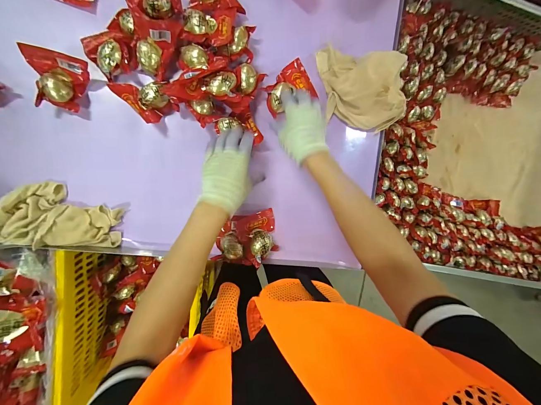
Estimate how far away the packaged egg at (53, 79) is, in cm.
45.0
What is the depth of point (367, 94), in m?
0.478
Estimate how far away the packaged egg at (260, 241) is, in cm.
53.1
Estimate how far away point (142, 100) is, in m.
0.448
